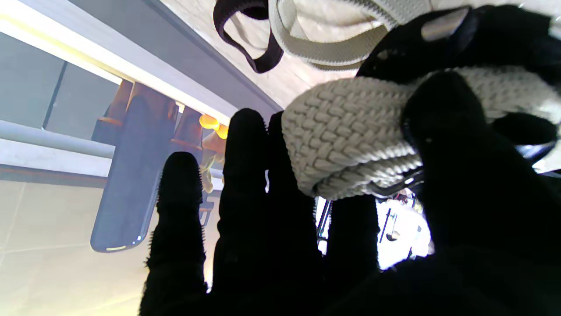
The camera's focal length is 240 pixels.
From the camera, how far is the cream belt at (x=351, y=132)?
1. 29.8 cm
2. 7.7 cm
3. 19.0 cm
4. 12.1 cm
2
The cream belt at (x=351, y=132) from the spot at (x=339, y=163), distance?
1.1 cm.
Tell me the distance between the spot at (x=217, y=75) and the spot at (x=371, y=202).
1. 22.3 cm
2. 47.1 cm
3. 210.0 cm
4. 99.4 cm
2
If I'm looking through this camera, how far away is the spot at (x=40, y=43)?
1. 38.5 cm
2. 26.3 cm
2
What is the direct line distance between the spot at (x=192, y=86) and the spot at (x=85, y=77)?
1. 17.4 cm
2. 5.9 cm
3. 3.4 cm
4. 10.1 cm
1
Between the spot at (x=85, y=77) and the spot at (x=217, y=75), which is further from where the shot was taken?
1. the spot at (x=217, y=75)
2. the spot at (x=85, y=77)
1
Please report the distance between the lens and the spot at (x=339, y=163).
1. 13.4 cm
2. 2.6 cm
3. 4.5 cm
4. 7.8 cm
4
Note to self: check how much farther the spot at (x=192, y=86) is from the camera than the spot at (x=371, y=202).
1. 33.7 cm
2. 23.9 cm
1
